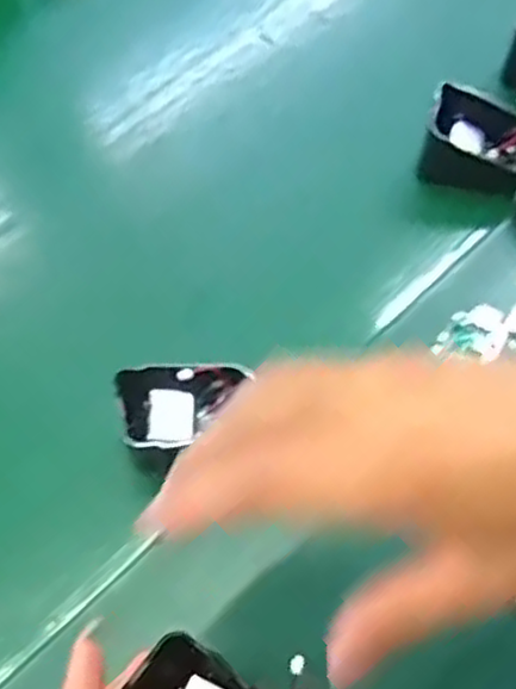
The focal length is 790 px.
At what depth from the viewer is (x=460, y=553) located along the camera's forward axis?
0.733 ft

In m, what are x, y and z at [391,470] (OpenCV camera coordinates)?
(0.038, 0.037, 0.221)

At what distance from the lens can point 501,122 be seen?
49.4cm

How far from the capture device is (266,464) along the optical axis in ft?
0.736

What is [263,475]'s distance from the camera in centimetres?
22.4

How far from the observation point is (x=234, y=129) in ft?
1.911

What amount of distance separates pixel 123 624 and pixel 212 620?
0.133ft

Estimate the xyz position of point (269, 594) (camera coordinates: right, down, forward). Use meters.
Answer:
(0.006, 0.117, 0.351)

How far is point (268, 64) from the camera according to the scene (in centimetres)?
56.0

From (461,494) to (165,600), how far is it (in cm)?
17.5

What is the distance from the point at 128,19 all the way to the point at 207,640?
1.863 feet

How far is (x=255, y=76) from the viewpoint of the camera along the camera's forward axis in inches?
21.98

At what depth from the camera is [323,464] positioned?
0.734ft

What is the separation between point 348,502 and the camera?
22.3 cm

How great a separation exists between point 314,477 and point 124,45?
23.56 inches

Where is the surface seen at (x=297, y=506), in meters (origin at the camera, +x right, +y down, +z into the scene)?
(0.011, 0.048, 0.223)
